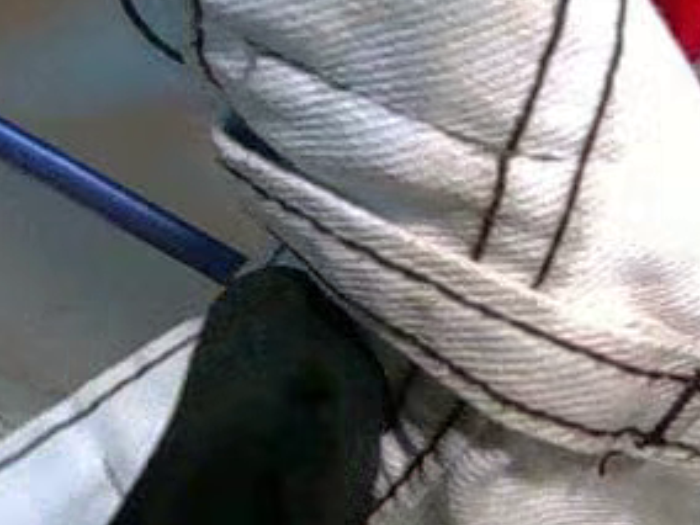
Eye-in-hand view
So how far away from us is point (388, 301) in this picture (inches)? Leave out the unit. 3.0
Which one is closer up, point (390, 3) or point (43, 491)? point (390, 3)
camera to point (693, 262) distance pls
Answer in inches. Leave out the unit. 3.0
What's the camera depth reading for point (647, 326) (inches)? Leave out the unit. 3.0
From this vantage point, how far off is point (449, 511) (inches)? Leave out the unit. 3.5
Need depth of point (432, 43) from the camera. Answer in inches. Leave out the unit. 2.6
